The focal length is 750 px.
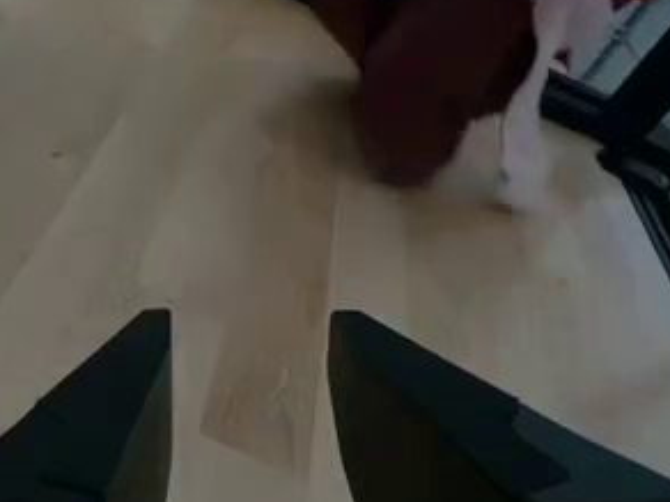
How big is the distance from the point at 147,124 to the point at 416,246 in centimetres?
16.2

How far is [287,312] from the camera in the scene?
33.3 centimetres

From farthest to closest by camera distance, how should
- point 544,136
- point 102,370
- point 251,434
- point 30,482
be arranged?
point 544,136
point 251,434
point 102,370
point 30,482

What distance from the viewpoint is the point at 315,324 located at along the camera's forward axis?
0.34 metres

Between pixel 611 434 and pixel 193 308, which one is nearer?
pixel 193 308

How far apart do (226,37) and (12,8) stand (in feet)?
0.51

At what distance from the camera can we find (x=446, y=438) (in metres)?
0.07

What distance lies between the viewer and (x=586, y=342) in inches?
17.10

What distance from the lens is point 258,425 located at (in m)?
0.28

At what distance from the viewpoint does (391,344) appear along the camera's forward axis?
0.10m

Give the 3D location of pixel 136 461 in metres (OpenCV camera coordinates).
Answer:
(-0.019, 0.021, 0.071)

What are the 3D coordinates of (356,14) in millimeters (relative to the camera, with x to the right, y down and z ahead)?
(12, -143, 456)

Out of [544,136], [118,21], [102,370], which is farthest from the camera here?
[544,136]

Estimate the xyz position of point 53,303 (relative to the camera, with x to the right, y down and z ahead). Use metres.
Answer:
(-0.107, 0.020, 0.270)

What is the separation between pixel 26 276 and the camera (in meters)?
0.27

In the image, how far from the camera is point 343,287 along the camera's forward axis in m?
0.37

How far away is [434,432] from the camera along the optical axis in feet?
0.24

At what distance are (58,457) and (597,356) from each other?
15.84 inches

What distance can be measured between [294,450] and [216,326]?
60mm

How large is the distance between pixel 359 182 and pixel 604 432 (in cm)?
18.1

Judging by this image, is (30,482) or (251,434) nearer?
(30,482)

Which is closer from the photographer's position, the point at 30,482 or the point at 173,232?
the point at 30,482

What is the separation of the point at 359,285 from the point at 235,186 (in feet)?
0.27
